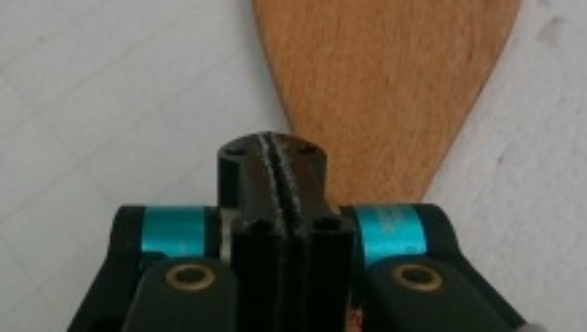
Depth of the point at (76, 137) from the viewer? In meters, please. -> About 0.135 meters from the camera.
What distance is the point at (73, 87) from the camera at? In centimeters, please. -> Close to 14.3 centimeters.
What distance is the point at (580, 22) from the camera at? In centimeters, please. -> I'd estimate 15.8 centimeters.
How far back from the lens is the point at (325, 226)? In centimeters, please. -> Close to 7.9 centimeters.
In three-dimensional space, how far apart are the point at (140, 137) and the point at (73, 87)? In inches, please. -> Close to 1.0 inches.
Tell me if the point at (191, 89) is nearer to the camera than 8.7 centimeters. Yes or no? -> No.
